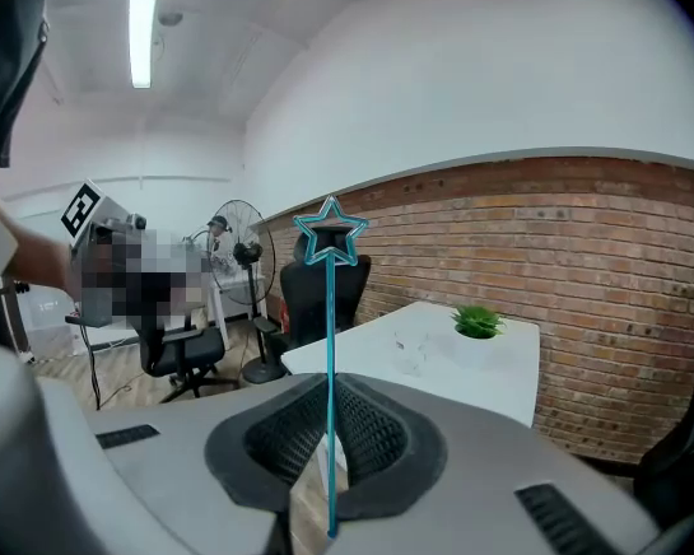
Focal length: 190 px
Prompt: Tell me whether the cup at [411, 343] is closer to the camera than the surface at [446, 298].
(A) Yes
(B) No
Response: A

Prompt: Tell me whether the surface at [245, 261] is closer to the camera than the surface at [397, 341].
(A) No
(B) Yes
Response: A

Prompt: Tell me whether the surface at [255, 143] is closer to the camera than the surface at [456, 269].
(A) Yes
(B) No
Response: B

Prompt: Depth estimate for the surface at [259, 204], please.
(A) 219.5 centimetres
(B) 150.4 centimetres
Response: A

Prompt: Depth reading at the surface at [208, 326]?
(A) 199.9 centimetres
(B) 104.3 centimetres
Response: A

